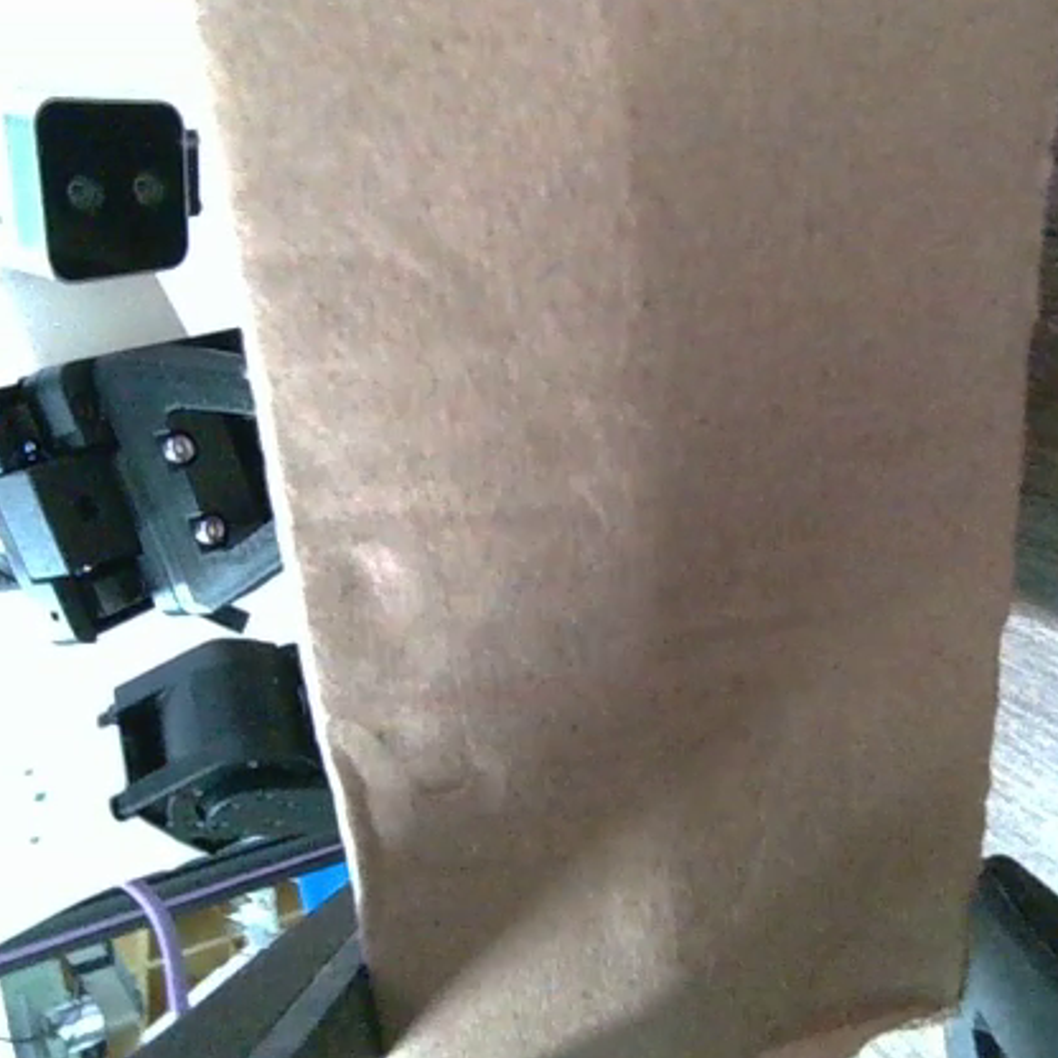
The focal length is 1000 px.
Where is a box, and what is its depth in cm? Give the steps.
Pixel: (662, 451)
Edges: (288, 537), (1013, 537)
Apparent span = 1013 - 288 = 725 px
Physical span ≈ 5.0 cm
Depth = focal length × physical span / apparent span = 1000 × 5.0 / 725 = 6.9 cm
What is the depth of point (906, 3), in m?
0.060
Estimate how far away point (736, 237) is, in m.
0.062
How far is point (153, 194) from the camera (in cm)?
25.3
